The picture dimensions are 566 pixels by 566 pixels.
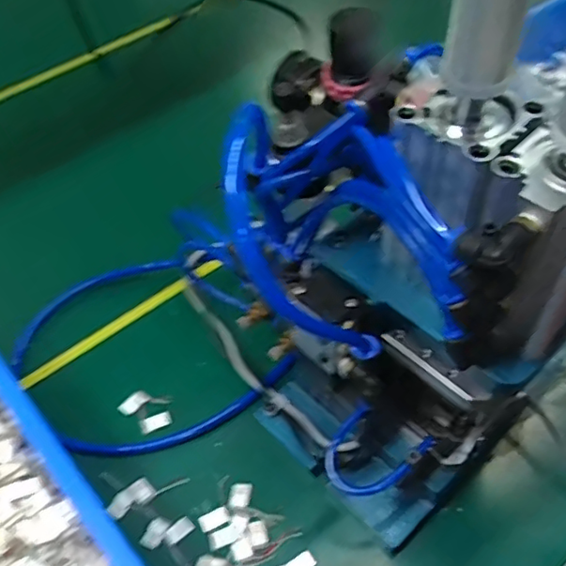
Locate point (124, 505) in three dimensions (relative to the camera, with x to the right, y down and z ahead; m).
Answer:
(-0.119, 0.169, 0.438)

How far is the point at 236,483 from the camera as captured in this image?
44.1 cm

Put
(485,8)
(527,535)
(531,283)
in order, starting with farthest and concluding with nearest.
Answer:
(527,535)
(531,283)
(485,8)

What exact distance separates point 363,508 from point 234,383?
14.7 cm

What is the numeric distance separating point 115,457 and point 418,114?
1.143 ft

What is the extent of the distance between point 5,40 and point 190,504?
0.804 metres

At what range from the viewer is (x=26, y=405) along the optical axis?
0.415 m

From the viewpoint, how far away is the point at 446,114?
0.869ft

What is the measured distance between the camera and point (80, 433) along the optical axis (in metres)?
0.477

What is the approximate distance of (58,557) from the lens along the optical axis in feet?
1.302

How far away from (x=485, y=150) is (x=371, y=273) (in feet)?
0.379

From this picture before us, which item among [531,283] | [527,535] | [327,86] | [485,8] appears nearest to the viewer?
[485,8]

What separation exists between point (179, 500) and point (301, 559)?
10.3 cm

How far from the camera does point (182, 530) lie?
42.2 centimetres

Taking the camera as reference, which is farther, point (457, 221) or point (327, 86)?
point (327, 86)

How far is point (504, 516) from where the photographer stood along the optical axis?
0.449 m

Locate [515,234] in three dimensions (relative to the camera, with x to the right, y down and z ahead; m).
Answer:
(0.092, -0.019, 0.230)

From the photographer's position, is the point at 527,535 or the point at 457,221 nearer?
the point at 457,221

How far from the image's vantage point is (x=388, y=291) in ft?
1.100

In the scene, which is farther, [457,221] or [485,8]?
[457,221]

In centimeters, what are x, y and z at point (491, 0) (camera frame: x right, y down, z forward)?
(7.9, -10.6, 22.6)

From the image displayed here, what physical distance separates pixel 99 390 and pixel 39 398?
0.047 meters

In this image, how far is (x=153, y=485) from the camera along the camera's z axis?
1.468ft
